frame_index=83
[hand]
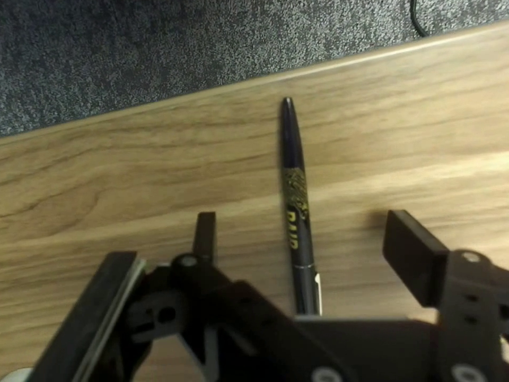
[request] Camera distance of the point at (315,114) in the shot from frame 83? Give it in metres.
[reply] approximately 0.16 meters
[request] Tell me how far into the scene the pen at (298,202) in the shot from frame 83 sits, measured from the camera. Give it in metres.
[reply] approximately 0.16 meters
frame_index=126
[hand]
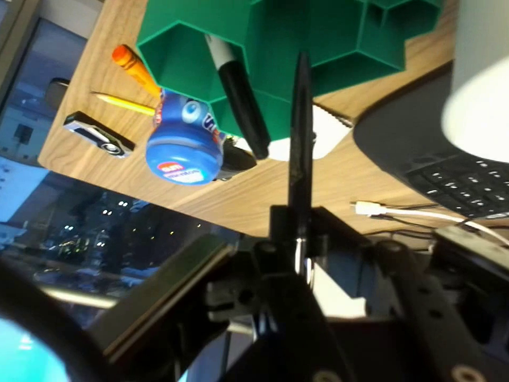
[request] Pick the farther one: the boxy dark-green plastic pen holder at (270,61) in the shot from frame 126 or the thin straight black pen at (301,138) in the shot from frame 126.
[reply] the boxy dark-green plastic pen holder
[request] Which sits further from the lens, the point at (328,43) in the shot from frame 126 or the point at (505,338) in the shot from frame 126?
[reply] the point at (328,43) in the shot from frame 126
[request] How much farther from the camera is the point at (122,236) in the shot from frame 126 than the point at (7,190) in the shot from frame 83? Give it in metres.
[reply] 1.26 meters
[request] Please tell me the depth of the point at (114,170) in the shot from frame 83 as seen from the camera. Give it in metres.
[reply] approximately 0.17 meters
